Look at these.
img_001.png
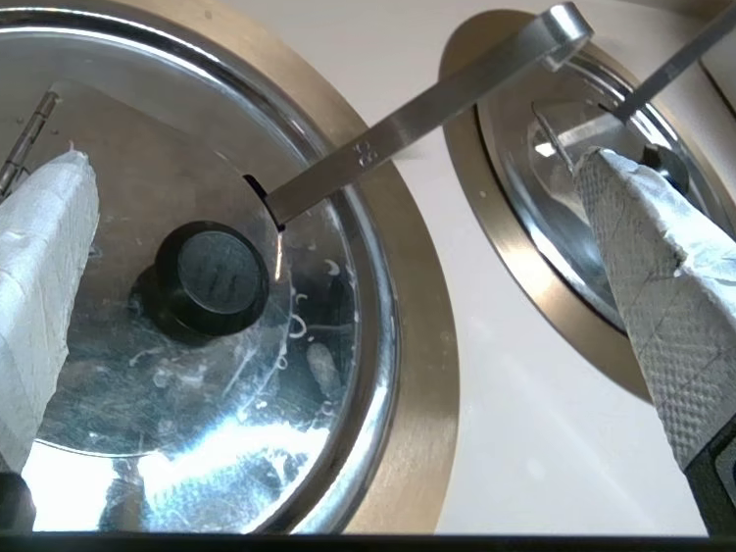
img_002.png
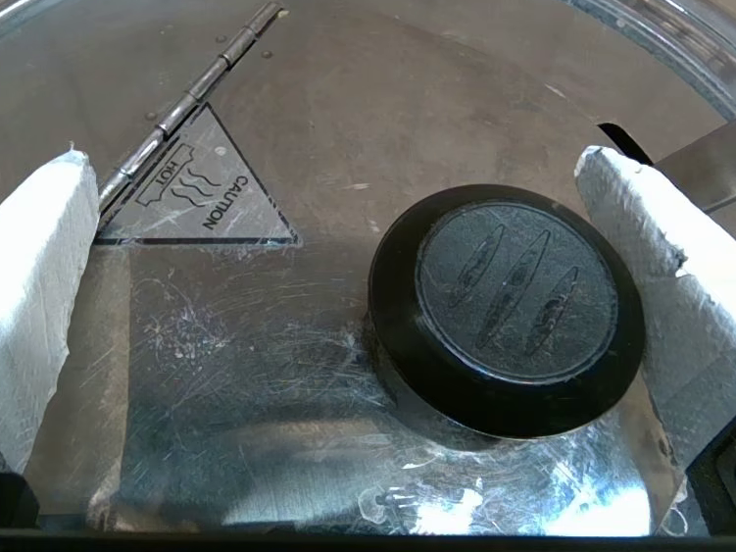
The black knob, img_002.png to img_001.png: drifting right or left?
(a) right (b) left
b
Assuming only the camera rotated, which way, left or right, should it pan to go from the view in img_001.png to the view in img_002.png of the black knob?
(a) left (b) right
a
